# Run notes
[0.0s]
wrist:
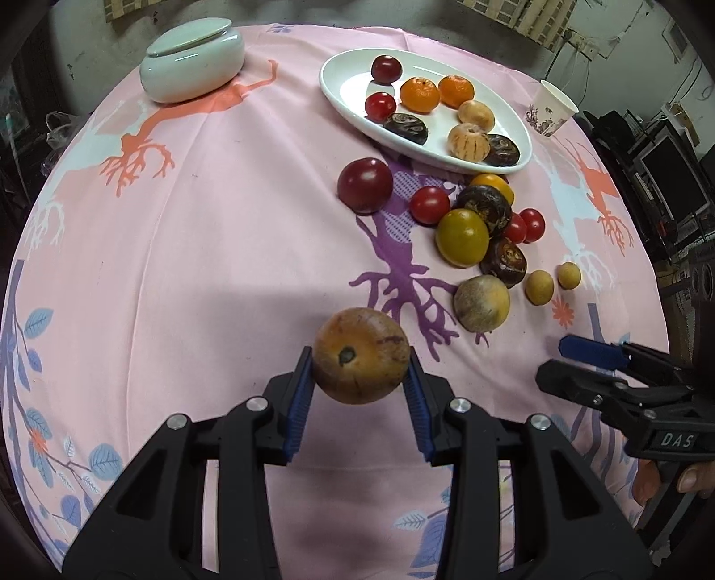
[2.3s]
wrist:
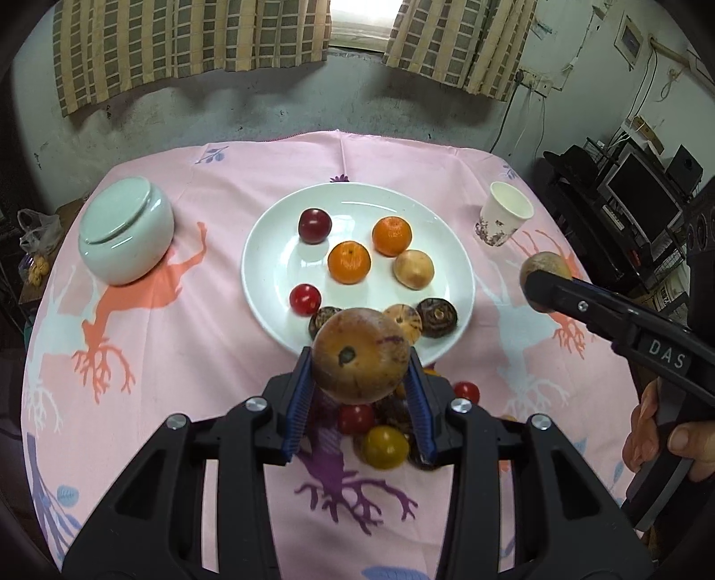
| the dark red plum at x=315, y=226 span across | 37 mm. |
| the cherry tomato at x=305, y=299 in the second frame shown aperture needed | 30 mm. |
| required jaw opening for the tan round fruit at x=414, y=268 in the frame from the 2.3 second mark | 47 mm. |
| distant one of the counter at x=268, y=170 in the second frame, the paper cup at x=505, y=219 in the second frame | The counter. |
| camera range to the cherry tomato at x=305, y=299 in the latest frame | 249 mm. |
